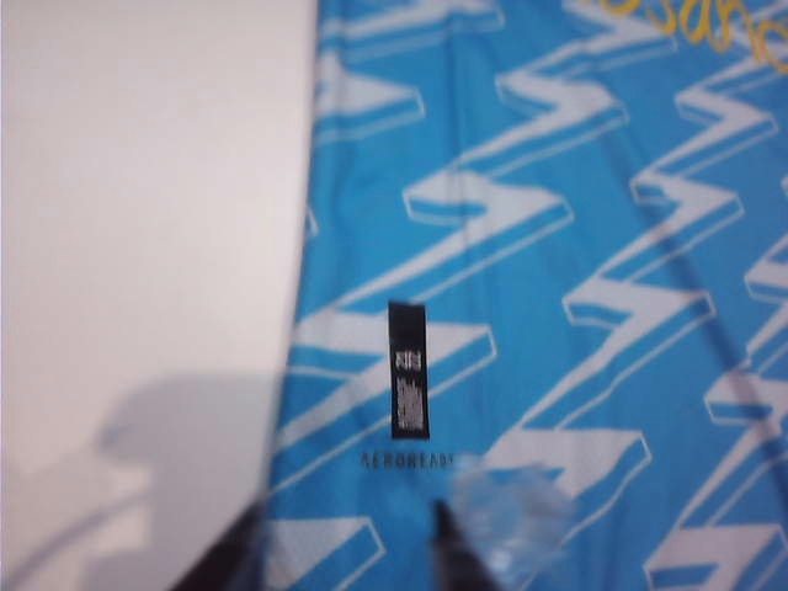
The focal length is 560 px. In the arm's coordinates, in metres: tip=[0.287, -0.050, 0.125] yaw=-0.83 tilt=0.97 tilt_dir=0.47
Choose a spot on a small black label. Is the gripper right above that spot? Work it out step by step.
Small black label: pixel (409, 369)
Spot straight below the gripper: (257, 529)
Error right in the image ~ 0.050 m
Error up in the image ~ 0.057 m
Image right, in the arm's axes = (cos(yaw), sin(yaw)) = (cos(-0.83), sin(-0.83)) = (0.675, -0.738)
Image up, in the arm's axes = (-sin(yaw), cos(yaw)) = (0.738, 0.675)
Move = error right * image right + error up * image up = 0.050 * (0.675, -0.738) + 0.057 * (0.738, 0.675) = (0.076, 0.002) m
Target = tip + move = (0.287, -0.050) + (0.076, 0.002) = (0.363, -0.048) m
Length of the move = sqrt(0.076**2 + 0.002**2) = 0.076 m
Lined up (within 0.02 m)? 0.076 >= 0.02, so no
